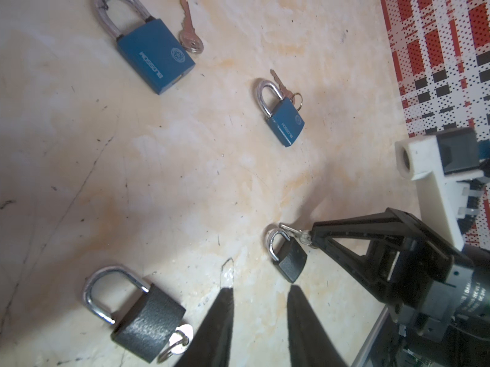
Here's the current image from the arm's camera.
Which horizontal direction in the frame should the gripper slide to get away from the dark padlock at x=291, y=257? left
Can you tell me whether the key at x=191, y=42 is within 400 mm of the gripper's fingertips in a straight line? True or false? true
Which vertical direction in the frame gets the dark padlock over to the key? up
